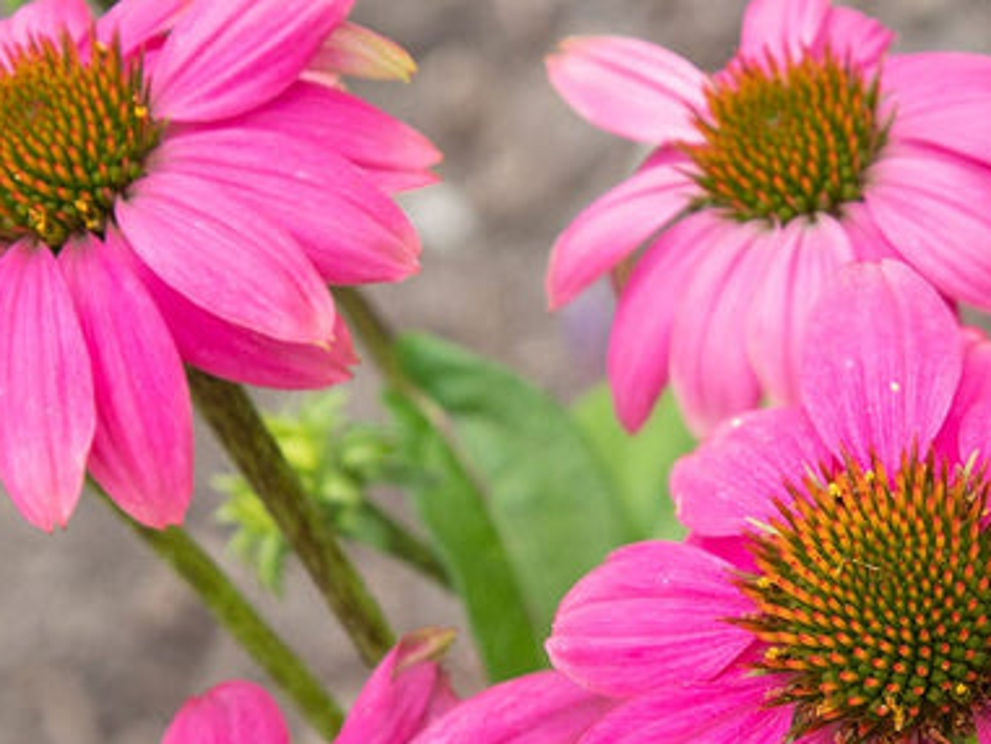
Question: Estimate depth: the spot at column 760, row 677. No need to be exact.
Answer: Around 300 mm.

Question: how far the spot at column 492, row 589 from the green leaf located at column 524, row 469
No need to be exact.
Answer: Around 33 mm.

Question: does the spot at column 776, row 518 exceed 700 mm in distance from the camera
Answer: No.

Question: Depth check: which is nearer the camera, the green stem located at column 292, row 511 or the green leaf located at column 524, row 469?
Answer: The green stem.

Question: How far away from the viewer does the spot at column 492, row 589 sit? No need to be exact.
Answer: Around 415 mm.

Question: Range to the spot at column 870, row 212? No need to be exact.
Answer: Around 357 mm.

